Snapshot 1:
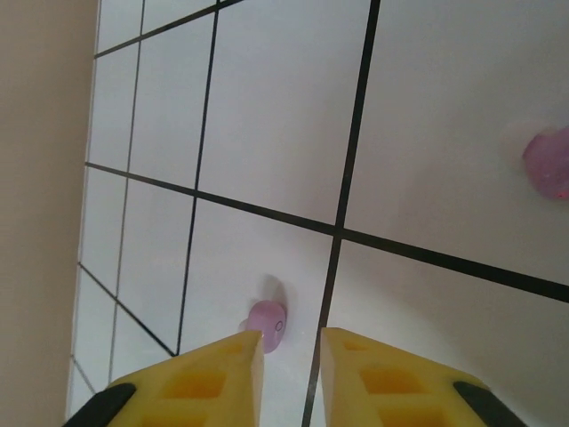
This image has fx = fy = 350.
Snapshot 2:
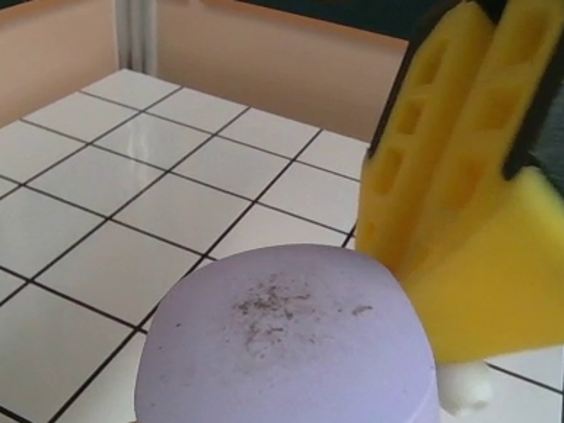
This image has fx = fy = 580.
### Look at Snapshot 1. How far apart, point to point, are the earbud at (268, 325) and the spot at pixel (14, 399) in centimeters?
42.4 centimetres

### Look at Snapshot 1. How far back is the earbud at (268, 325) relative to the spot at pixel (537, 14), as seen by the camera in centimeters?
5.5 centimetres

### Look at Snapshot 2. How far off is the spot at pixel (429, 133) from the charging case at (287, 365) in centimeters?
6.2 centimetres

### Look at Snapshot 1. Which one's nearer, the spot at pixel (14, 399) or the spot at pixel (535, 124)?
The spot at pixel (535, 124)

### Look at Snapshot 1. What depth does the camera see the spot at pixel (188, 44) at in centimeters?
20.7 centimetres

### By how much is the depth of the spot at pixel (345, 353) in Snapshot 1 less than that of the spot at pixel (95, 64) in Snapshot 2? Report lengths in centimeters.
70.8 centimetres

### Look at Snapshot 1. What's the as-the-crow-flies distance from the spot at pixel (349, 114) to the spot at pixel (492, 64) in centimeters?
4.6 centimetres

